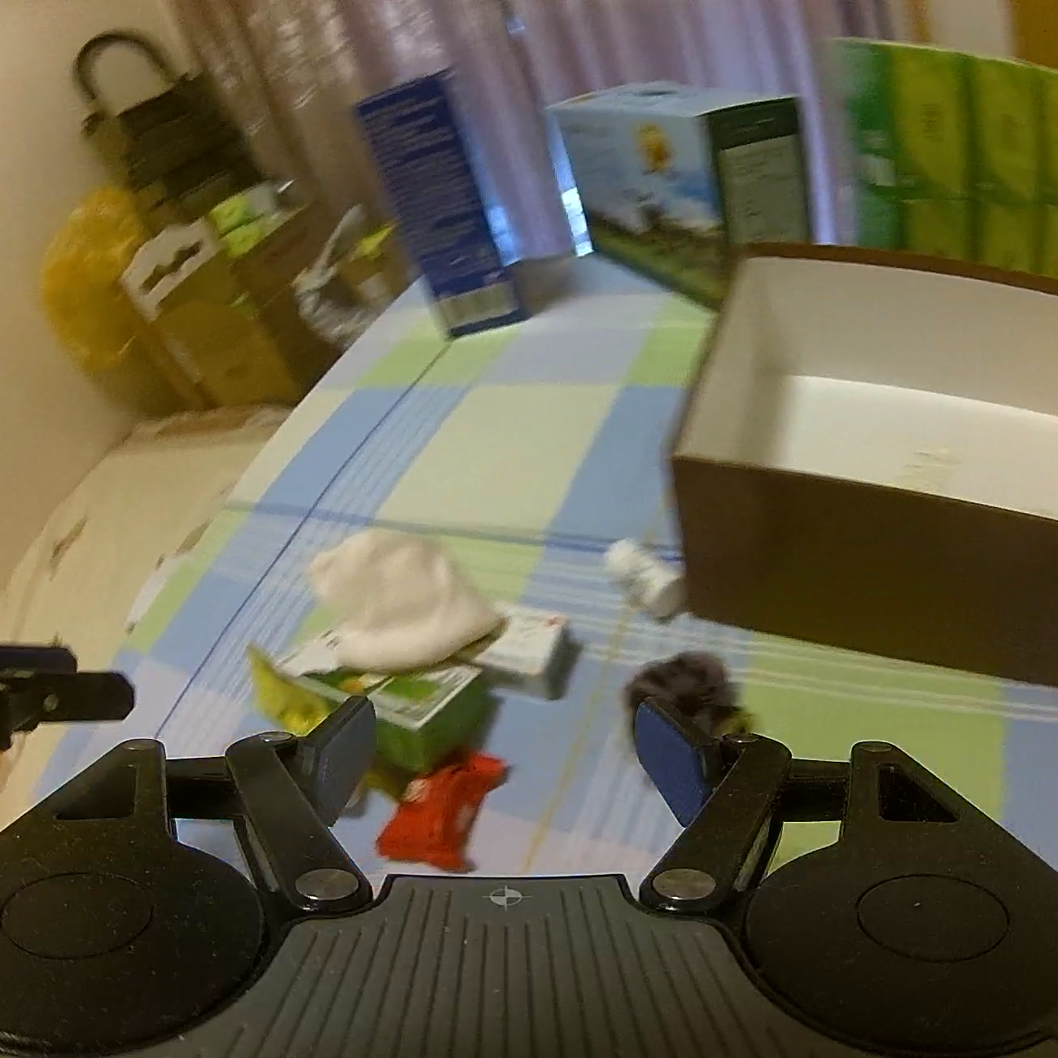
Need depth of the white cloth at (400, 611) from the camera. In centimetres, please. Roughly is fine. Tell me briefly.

In camera coordinates, the white cloth at (400, 611) has a depth of 32 cm.

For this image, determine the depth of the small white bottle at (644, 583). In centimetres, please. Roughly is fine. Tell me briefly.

The camera is separated from the small white bottle at (644, 583) by 33 cm.

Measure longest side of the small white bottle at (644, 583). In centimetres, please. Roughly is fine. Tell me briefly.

The actual length of the small white bottle at (644, 583) is close to 5 cm.

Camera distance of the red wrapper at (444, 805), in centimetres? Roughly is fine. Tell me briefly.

From the lens, the red wrapper at (444, 805) is about 27 cm away.

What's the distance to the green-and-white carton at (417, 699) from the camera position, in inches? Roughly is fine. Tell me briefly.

From the lens, the green-and-white carton at (417, 699) is about 12 in away.

